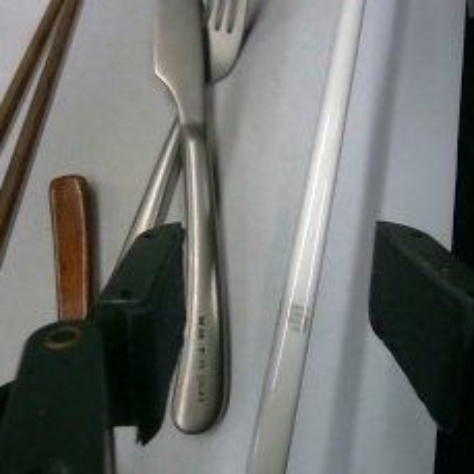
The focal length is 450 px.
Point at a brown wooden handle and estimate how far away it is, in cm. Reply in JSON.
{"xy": [69, 243], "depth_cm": 17.1}
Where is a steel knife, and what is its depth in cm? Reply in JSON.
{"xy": [191, 195], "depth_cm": 17.3}
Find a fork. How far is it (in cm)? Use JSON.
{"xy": [224, 17], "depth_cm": 19.8}
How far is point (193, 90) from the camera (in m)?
0.183
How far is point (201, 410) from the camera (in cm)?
15.5
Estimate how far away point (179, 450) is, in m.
0.155
